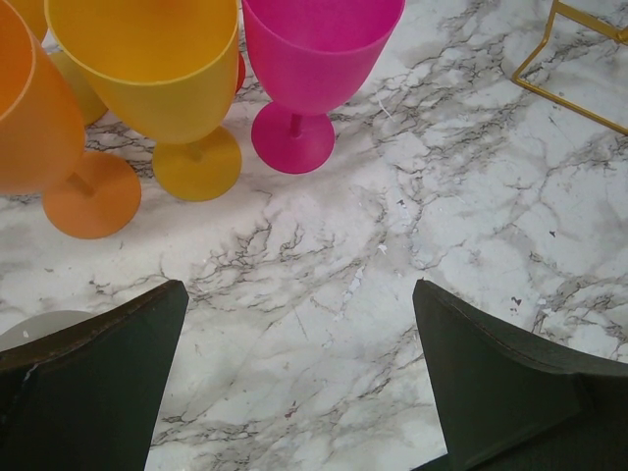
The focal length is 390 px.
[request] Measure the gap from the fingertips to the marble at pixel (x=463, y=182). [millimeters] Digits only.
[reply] 272
